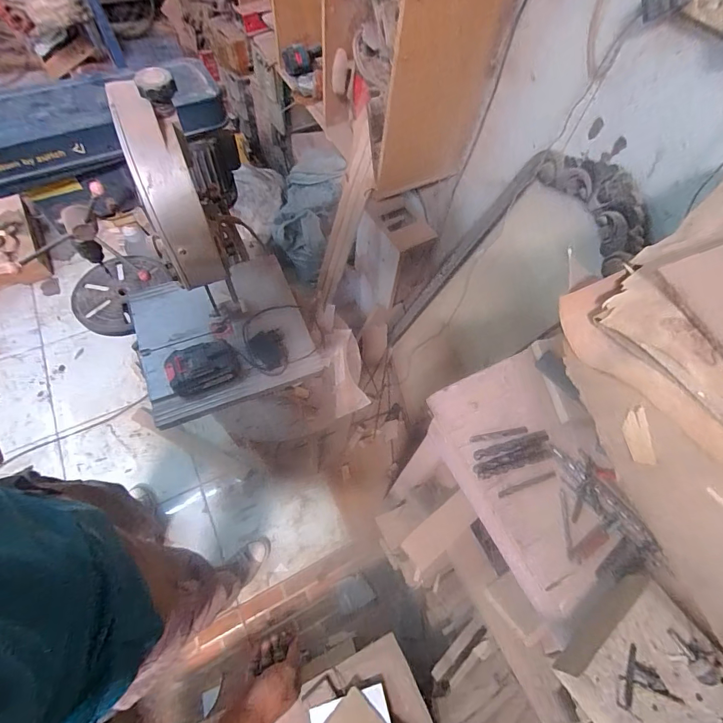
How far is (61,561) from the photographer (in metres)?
0.367

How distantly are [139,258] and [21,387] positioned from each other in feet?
2.416

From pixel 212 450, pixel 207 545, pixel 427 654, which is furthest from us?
pixel 212 450

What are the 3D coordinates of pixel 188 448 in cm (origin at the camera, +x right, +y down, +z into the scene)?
(-60.8, 30.6, 136.2)

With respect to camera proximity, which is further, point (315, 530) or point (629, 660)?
point (315, 530)

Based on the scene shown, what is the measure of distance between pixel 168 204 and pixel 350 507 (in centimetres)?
112.6

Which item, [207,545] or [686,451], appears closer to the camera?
[686,451]

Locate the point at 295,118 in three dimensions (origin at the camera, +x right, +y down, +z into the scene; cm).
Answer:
(-28.9, -106.1, 168.9)

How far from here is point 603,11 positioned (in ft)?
2.368

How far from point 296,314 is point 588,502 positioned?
581 millimetres

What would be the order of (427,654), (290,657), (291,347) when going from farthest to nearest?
1. (427,654)
2. (291,347)
3. (290,657)

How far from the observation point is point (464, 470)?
528mm

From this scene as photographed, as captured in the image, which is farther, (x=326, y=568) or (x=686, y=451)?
(x=326, y=568)

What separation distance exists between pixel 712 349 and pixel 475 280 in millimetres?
876

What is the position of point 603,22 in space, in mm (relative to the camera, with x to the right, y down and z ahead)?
(455, -637, 725)

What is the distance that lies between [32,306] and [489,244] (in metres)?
1.785

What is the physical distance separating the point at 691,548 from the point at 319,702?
85.1 centimetres

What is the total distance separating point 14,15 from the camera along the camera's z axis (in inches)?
48.31

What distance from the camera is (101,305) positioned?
1.113m

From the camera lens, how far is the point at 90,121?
72.2 cm

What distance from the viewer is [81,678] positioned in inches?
14.42

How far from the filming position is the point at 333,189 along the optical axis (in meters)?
1.450

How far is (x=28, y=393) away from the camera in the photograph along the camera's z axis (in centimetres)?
140.5
